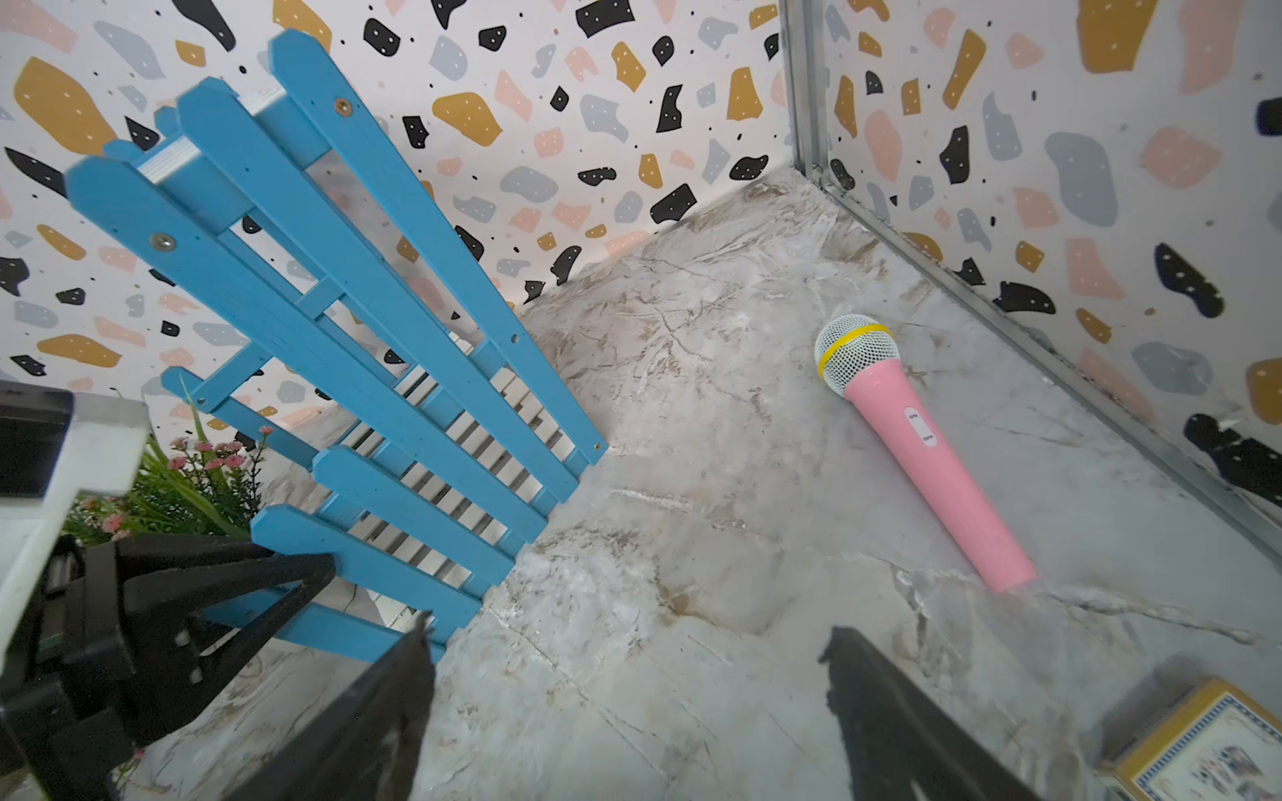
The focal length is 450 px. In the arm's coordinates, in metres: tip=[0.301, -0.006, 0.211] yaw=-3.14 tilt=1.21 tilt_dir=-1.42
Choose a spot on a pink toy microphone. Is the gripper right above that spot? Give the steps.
Pink toy microphone: pixel (929, 458)
Where the gripper would land: (775, 751)
Gap right in the picture ≈ 0.116 m
Gap up in the picture ≈ 0.122 m
Picture right, in the arm's axes = (cos(yaw), sin(yaw)) = (cos(-3.14), sin(-3.14)) = (-1.000, -0.002)
Picture up, in the arm's axes = (-sin(yaw), cos(yaw)) = (0.002, -1.000)
Move = gap right × picture right + gap up × picture up = 0.116 × (-1.000, -0.002) + 0.122 × (0.002, -1.000) = (-0.116, -0.122) m
Goal = tip + move = (0.301, -0.006) + (-0.116, -0.122) = (0.185, -0.128) m
Length of the move = √((-0.116)² + (-0.122)²) = 0.168 m
Lined up (within 0.02 m)? 0.168 ≥ 0.02, so no
